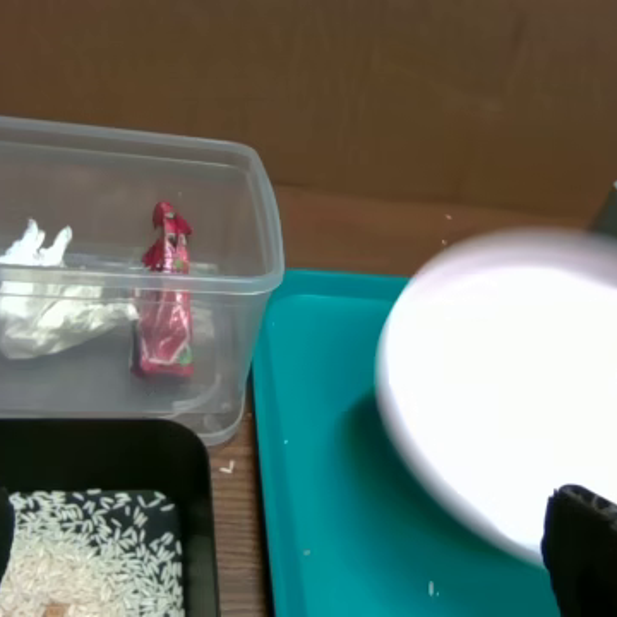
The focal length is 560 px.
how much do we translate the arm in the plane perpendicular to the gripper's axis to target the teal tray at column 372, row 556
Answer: 1.7 in right; 5.9 in down
